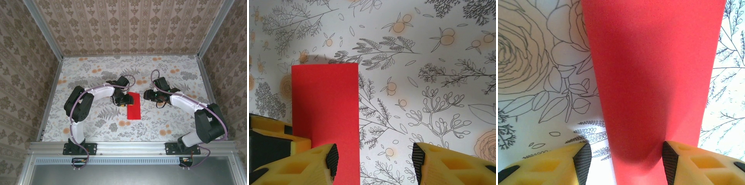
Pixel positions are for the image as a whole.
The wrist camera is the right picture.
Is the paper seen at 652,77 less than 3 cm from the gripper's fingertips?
nope
